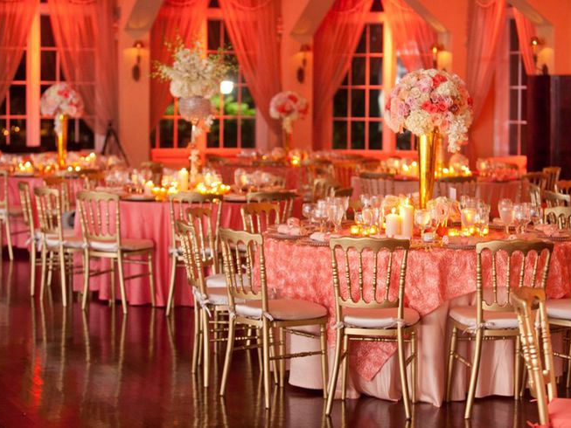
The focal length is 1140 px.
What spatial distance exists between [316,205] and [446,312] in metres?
1.38

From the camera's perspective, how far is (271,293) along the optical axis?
21.1ft

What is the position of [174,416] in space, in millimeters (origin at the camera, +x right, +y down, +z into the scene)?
(-564, 1028, 5785)

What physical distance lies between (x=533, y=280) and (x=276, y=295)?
1.47 m

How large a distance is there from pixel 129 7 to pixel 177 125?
2.19 m

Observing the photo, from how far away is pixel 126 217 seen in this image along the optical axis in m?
9.00

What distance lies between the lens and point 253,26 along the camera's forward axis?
1709 centimetres

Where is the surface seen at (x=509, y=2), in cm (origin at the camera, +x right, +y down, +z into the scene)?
(287, -272, 1454)

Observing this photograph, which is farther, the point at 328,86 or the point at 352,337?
the point at 328,86

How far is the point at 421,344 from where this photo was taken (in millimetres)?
6085

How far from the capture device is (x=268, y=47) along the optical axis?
17004 mm

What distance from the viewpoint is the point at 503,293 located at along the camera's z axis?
599 centimetres

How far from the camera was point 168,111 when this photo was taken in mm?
17179

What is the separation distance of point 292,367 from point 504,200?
1649 mm

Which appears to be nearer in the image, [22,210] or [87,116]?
[22,210]

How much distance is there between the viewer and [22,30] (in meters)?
16.0

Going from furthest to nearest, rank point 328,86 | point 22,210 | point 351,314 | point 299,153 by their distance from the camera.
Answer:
point 328,86, point 299,153, point 22,210, point 351,314

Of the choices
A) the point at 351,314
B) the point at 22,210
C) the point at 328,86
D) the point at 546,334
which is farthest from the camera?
the point at 328,86

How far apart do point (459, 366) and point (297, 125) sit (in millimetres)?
11163

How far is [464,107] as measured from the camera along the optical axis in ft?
22.3

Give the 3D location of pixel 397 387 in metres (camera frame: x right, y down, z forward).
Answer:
(0.60, 0.94, 6.14)

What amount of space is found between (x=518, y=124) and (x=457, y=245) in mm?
10604

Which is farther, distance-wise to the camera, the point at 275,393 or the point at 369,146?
the point at 369,146
